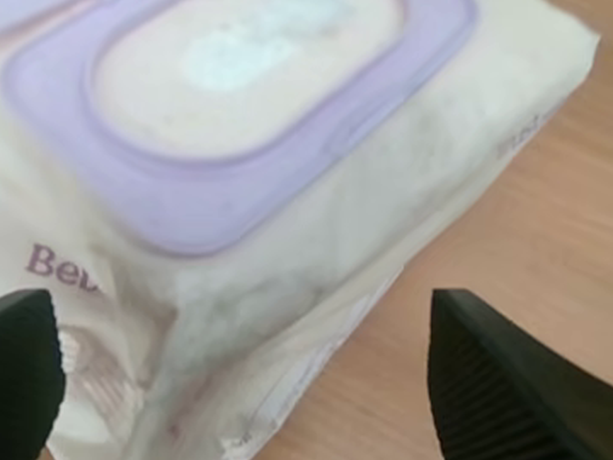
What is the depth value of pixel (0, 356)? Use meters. Maybe 0.097 m.
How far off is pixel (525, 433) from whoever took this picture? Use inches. Roughly 2.9 in from the viewpoint.
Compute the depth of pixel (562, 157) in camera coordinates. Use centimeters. Its depth is about 24.8 cm.
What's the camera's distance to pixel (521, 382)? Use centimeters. I'd estimate 7.6 cm.
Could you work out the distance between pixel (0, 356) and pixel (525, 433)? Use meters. approx 0.072 m
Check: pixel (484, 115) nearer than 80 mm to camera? No
